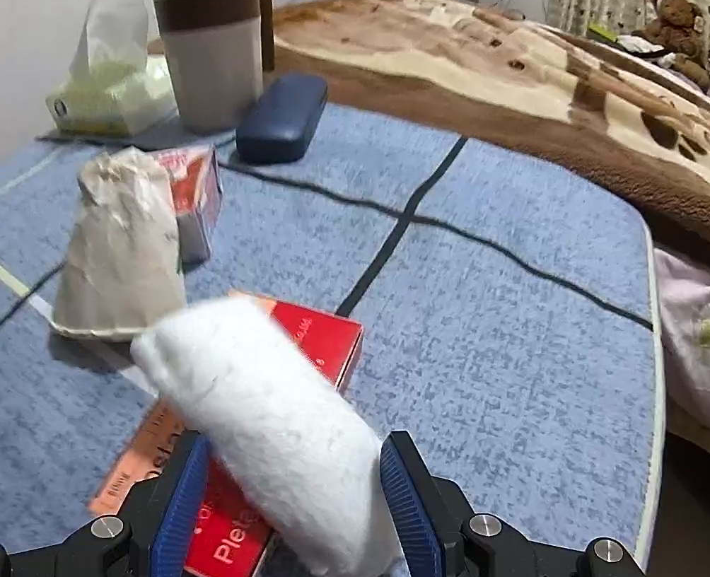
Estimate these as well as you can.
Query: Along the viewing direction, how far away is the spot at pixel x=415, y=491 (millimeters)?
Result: 88mm
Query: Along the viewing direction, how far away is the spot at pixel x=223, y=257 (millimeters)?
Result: 224mm
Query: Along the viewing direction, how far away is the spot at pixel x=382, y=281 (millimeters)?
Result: 215mm
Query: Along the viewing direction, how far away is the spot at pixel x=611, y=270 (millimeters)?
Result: 235mm
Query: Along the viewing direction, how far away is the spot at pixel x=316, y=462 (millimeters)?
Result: 111mm
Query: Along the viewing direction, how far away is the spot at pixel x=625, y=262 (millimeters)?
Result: 242mm
